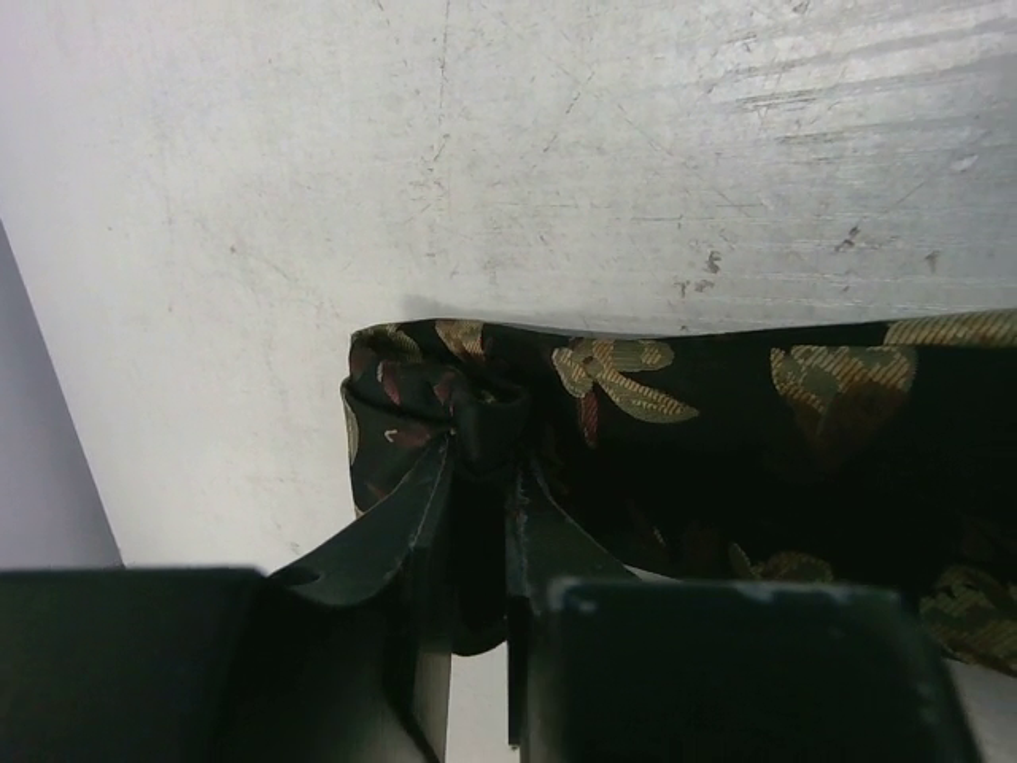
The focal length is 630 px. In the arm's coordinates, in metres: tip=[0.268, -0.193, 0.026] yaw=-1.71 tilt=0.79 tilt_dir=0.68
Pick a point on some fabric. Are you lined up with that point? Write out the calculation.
Fabric: pixel (828, 453)
Where the gripper would land if lowered vertically: (527, 434)
Offset right in the picture ≈ 0.071 m
Offset up in the picture ≈ 0.023 m, ignoring height (the point only appears below the landing spot because of the viewpoint)
Picture right, in the arm's axes = (cos(yaw), sin(yaw)) = (cos(-1.71), sin(-1.71)) = (-0.139, -0.990)
Picture up, in the arm's axes = (-sin(yaw), cos(yaw)) = (0.990, -0.139)
Move = offset right * picture right + offset up * picture up = 0.071 * (-0.139, -0.990) + 0.023 * (0.990, -0.139) = (0.013, -0.073) m
Goal = tip + move = (0.268, -0.193) + (0.013, -0.073) = (0.281, -0.266) m
Length of the move = sqrt(0.013^2 + (-0.073)^2) = 0.074 m
Lined up (within 0.02 m)? 0.074 >= 0.02, so no
